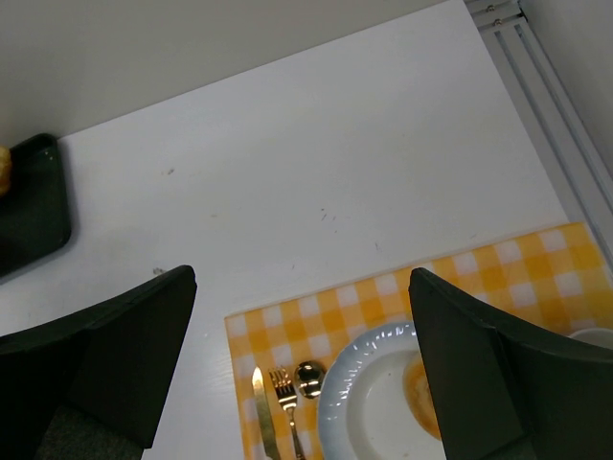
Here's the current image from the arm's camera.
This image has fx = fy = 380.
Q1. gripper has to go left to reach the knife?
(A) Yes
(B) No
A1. (A) Yes

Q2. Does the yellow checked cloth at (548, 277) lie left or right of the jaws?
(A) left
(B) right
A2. (B) right

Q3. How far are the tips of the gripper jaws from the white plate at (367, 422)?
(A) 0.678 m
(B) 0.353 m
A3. (B) 0.353 m

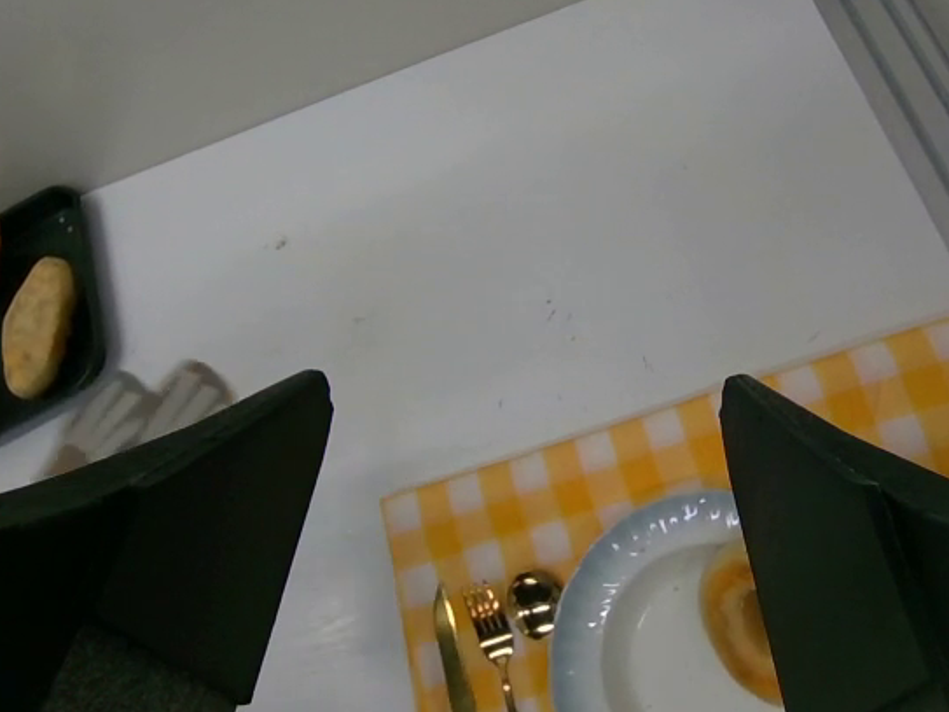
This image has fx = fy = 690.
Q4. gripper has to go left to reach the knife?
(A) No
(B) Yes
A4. (B) Yes

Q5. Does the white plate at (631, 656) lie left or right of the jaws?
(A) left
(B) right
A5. (B) right

